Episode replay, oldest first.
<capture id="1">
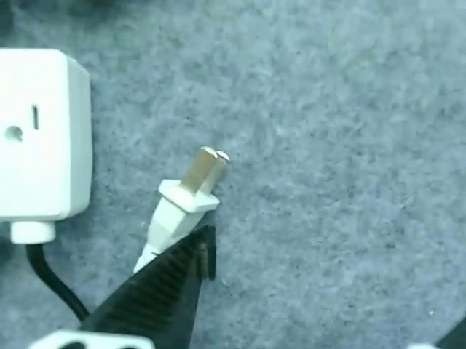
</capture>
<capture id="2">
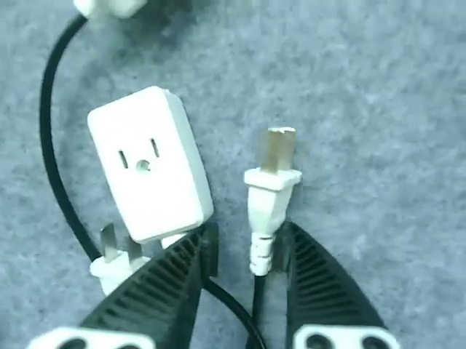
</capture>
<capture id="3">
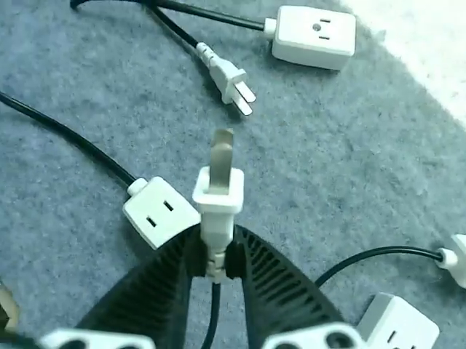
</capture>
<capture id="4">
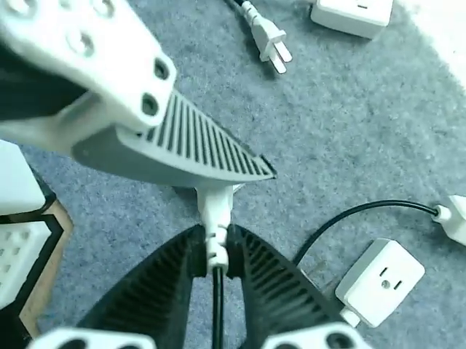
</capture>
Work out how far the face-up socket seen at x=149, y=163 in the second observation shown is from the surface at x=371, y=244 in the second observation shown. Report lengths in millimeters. The actual distance between the face-up socket seen at x=149, y=163 in the second observation shown and the surface at x=371, y=244 in the second observation shown is close to 87 millimeters.
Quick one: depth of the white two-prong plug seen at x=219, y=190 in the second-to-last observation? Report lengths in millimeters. The camera depth at the white two-prong plug seen at x=219, y=190 in the second-to-last observation is 97 millimeters.
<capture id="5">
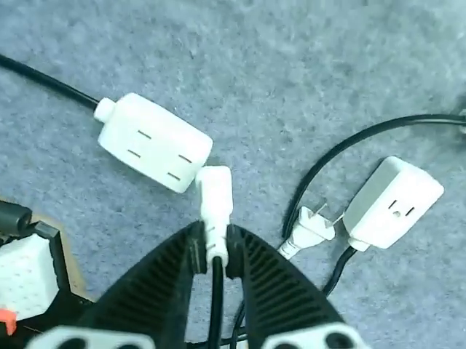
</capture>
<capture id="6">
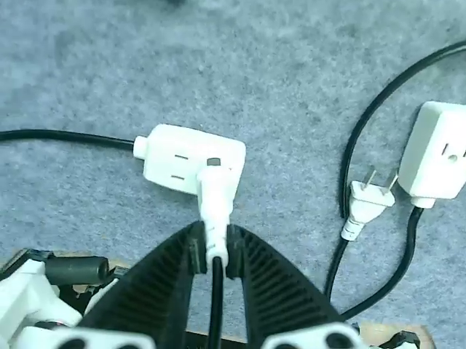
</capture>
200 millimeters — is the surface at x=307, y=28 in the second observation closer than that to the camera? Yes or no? yes
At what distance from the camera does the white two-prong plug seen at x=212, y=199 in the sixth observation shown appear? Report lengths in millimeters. The white two-prong plug seen at x=212, y=199 in the sixth observation shown has a depth from the camera of 136 millimeters.
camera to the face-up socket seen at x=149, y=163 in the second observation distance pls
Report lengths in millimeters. From the look of it, the face-up socket seen at x=149, y=163 in the second observation is 112 millimeters from the camera.
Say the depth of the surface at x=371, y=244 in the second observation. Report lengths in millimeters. From the look of it, the surface at x=371, y=244 in the second observation is 126 millimeters from the camera.
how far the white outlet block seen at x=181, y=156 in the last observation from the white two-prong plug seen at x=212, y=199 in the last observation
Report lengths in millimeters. The Euclidean distance from the white outlet block seen at x=181, y=156 in the last observation to the white two-prong plug seen at x=212, y=199 in the last observation measures 40 millimeters.
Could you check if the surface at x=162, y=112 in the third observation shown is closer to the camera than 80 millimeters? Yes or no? no
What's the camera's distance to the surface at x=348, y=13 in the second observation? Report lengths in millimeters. From where the picture was taken, the surface at x=348, y=13 in the second observation is about 114 millimeters away.
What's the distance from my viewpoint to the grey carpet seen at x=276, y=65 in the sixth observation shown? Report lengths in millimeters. The range from the camera to the grey carpet seen at x=276, y=65 in the sixth observation shown is 161 millimeters.
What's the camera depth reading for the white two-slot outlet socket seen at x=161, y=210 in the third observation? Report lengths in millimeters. The z-distance from the camera to the white two-slot outlet socket seen at x=161, y=210 in the third observation is 175 millimeters.
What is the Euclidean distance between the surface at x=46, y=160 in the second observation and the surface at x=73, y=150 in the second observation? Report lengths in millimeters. Measured point to point, the surface at x=46, y=160 in the second observation and the surface at x=73, y=150 in the second observation are 11 millimeters apart.
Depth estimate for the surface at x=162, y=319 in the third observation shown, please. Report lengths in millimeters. The surface at x=162, y=319 in the third observation shown has a depth from the camera of 81 millimeters.
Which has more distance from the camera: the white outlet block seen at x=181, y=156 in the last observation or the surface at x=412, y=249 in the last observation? As for the surface at x=412, y=249 in the last observation and the white outlet block seen at x=181, y=156 in the last observation, the farther away is the surface at x=412, y=249 in the last observation.
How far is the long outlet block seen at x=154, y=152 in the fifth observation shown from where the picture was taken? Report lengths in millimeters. The camera is separated from the long outlet block seen at x=154, y=152 in the fifth observation shown by 160 millimeters.
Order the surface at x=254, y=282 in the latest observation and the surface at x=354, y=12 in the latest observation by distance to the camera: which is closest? Weighing the surface at x=254, y=282 in the latest observation against the surface at x=354, y=12 in the latest observation for camera distance, the nearer is the surface at x=254, y=282 in the latest observation.
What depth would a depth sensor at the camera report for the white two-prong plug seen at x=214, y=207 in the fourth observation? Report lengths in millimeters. The distance between the camera and the white two-prong plug seen at x=214, y=207 in the fourth observation comes out to 132 millimeters.
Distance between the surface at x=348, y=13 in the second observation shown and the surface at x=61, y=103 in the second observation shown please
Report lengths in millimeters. distance from the surface at x=348, y=13 in the second observation shown to the surface at x=61, y=103 in the second observation shown is roughly 113 millimeters
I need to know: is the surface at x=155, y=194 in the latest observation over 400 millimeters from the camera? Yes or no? no
